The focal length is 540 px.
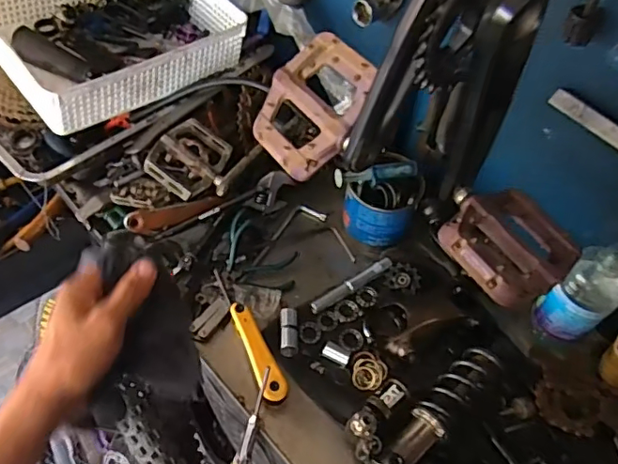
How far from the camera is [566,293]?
2.105 feet

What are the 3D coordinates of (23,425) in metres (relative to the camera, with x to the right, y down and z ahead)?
(-0.202, 0.137, 0.368)

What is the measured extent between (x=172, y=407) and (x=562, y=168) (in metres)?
0.668

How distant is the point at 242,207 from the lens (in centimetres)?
74.1

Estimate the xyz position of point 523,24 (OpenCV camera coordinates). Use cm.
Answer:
(13.5, -13.0, 35.2)

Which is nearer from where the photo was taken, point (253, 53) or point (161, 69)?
point (161, 69)

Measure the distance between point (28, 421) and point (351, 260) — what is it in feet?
1.591

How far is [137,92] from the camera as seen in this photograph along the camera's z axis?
745mm

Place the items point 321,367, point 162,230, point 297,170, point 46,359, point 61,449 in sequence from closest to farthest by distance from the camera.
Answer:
1. point 46,359
2. point 297,170
3. point 321,367
4. point 162,230
5. point 61,449

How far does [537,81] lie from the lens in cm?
61.1

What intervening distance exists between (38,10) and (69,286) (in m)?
0.569

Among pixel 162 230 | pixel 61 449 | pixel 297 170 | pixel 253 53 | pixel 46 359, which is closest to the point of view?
pixel 46 359

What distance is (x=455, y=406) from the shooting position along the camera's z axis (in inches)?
24.67

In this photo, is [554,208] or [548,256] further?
[554,208]

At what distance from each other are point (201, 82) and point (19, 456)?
22.63 inches

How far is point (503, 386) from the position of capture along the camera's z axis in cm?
66.6

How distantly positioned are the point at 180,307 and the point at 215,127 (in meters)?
0.395

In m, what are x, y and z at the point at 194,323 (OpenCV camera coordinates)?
(-0.143, 0.115, 0.669)

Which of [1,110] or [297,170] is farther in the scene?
[1,110]

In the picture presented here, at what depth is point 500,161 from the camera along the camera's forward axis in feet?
2.354

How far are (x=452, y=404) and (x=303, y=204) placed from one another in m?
0.348

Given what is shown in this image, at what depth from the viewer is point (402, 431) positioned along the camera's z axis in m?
0.587

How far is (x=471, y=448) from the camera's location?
61.7 centimetres
